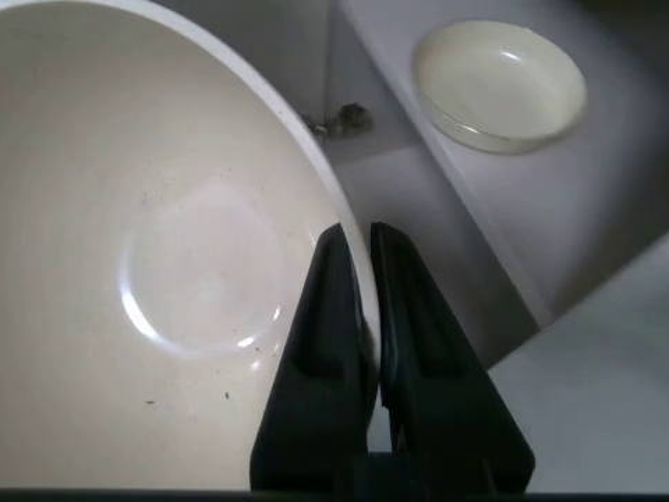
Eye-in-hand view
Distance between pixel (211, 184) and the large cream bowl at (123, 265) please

Between pixel (211, 184) and the large cream bowl at (123, 265), the distance is 4.7 cm.

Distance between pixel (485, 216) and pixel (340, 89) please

Between pixel (485, 216) and pixel (340, 89), the distance is 29.0 cm.

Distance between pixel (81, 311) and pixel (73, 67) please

Between pixel (81, 311) and pixel (73, 67), the distance is 8.5 cm.

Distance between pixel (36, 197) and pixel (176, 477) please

Between pixel (36, 197) and pixel (176, 477), the distance is 10.3 cm.

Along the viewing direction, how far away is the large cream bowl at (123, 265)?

From where the picture was taken, the large cream bowl at (123, 265) is about 16.6 cm away.

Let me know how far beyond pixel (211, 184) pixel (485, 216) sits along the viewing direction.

The difference in camera distance, pixel (485, 216) minus pixel (211, 184), is 19.0 cm.

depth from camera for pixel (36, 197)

Looking through the camera, pixel (36, 197) is about 14.9 cm away.

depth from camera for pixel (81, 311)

In this image, the depth of pixel (81, 311) is roughly 16.3 cm.

